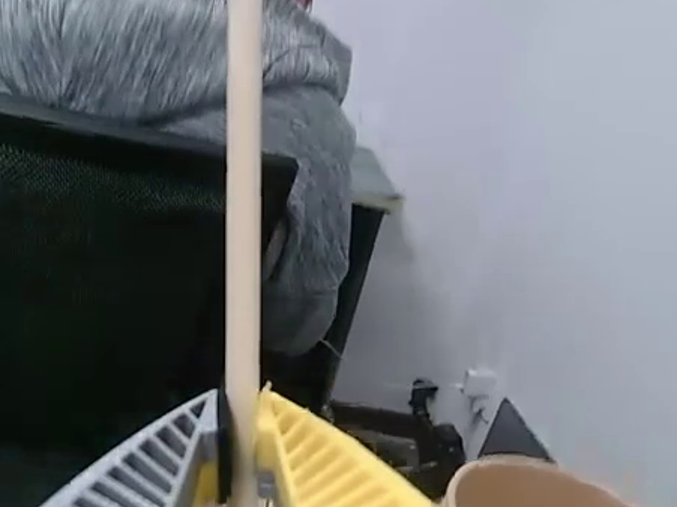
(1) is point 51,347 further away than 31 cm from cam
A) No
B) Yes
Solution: B
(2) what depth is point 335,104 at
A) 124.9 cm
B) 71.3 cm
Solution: B
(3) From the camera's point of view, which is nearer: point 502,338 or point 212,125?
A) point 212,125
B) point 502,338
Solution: A
